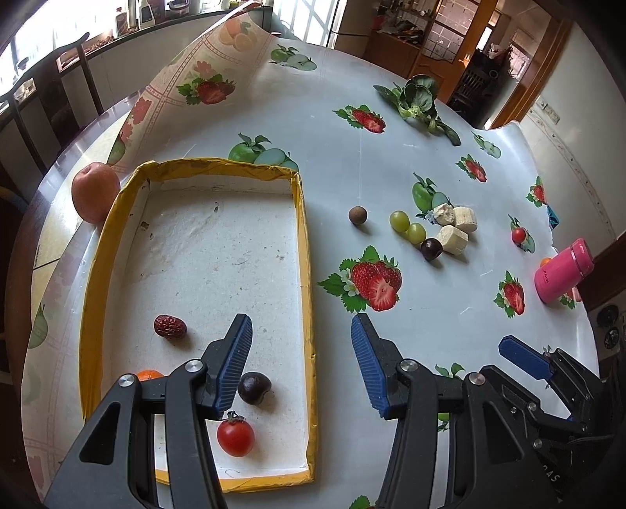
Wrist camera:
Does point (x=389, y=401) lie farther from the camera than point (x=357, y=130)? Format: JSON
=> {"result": false}
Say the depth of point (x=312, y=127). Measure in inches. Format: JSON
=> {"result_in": 12}
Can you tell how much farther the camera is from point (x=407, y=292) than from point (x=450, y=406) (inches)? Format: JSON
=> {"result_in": 7}
